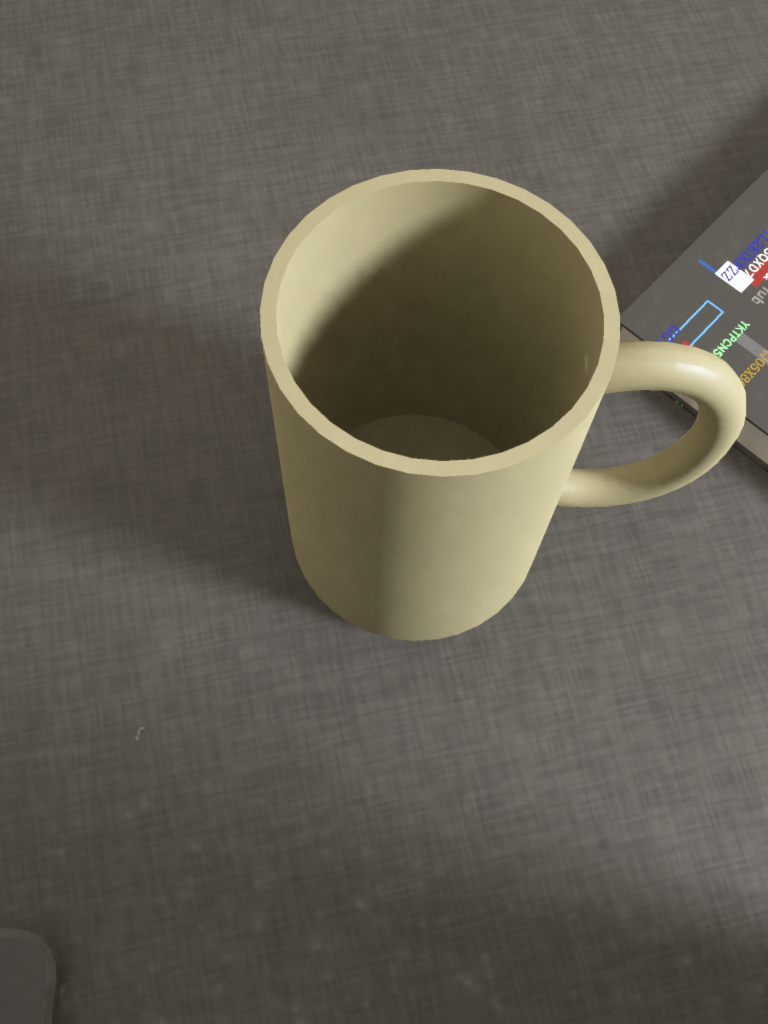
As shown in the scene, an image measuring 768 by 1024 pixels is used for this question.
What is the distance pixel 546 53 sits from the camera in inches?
14.45

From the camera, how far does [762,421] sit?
11.69 inches

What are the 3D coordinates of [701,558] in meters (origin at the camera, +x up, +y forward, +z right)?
(-0.013, 0.298, 0.086)

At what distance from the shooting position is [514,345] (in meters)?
0.26

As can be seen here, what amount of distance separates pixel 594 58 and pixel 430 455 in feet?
0.53

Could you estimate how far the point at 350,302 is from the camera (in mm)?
247

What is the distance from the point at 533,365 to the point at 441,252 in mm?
36

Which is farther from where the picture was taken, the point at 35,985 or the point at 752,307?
the point at 752,307

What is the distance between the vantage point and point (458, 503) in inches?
8.04

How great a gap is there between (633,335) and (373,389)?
0.08 metres

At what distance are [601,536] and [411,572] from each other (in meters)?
0.08

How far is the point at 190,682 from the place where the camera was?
0.28 metres

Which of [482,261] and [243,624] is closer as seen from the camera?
[482,261]

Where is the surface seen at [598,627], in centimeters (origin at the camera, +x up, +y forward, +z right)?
(-3.0, 28.9, 5.6)

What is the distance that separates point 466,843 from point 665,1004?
0.189ft

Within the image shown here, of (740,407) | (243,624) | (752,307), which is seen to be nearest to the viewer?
(740,407)

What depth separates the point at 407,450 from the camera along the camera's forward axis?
304mm

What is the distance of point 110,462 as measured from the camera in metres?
0.30

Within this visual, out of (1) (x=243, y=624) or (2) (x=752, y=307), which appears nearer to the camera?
(1) (x=243, y=624)

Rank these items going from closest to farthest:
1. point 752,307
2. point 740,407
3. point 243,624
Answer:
point 740,407, point 243,624, point 752,307

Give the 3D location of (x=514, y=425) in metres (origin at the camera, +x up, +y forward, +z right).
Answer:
(0.023, 0.286, 0.034)

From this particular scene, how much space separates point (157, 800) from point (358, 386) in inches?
4.54

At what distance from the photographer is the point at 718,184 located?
0.35m
